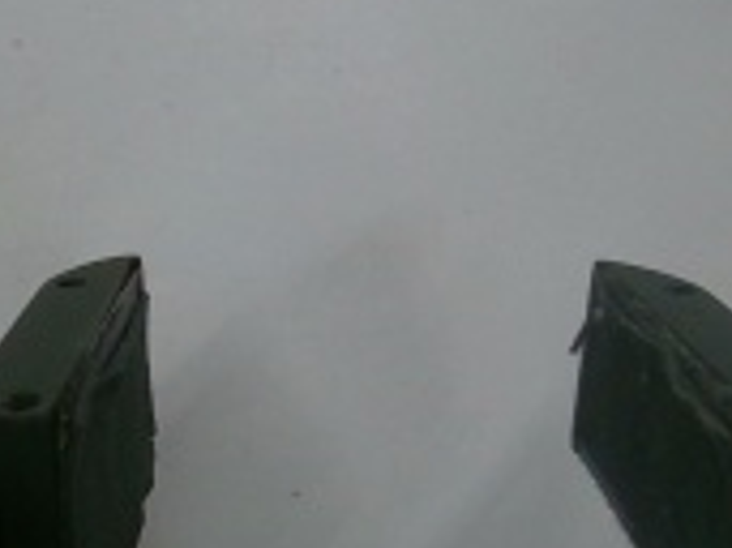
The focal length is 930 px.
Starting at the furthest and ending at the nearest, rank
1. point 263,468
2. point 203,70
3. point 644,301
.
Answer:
point 203,70 → point 263,468 → point 644,301

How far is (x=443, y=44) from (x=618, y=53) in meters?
0.03

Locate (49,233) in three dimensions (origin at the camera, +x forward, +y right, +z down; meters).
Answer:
(0.131, -0.045, -0.006)

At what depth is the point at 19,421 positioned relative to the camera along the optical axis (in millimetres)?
71

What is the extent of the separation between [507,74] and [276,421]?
0.243 ft

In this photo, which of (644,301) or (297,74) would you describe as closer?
(644,301)

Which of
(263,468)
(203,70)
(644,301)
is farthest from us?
(203,70)

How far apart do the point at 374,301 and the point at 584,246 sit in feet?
0.12

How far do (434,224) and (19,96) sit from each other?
66 mm

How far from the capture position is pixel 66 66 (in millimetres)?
142

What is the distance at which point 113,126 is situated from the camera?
0.14m

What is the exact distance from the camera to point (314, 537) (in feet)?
0.41

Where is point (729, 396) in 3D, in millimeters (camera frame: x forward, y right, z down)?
(78, 30, 10)

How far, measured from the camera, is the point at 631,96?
0.557 feet

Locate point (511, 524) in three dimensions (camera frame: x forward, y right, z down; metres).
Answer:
(0.134, 0.021, 0.037)

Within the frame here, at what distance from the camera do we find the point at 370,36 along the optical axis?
0.16 m

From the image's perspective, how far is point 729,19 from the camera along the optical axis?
0.601ft

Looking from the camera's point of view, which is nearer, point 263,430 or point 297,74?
point 263,430

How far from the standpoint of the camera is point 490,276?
0.15 metres

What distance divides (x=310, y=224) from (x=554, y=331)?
4.2 centimetres

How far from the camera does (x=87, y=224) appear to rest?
13.3 cm

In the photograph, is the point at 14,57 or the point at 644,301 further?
the point at 14,57

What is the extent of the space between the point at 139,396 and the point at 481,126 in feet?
0.27
